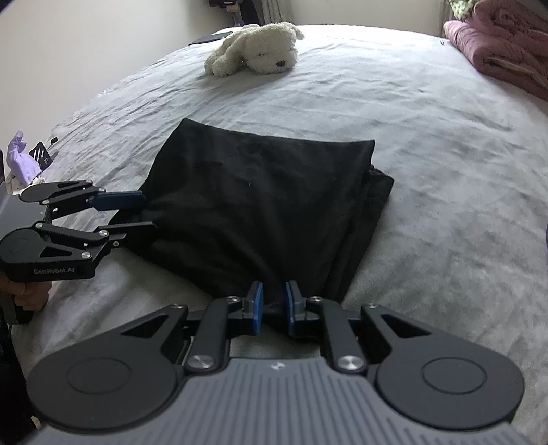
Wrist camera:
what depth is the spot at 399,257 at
0.168 m
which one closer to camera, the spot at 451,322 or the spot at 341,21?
The spot at 451,322
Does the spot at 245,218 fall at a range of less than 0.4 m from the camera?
Yes
